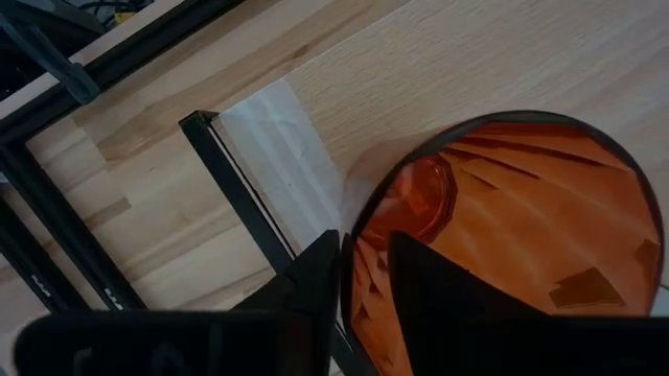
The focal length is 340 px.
### So is the spot at pixel [58, 96] further from the camera than 700 millimetres, would you say? (Y/N)
N

### Where along the depth axis is the spot at pixel [394, 17], counting from the camera?
191 millimetres

### Depth check: which is nearer the camera, the spot at pixel [324, 336] or the spot at pixel [145, 260]?
The spot at pixel [324, 336]

### Could you figure out which of the spot at pixel [294, 92] and the spot at pixel [46, 227] is farther away?
The spot at pixel [46, 227]

### Looking at this photo, what's the depth of the spot at pixel [9, 137]?
330 millimetres

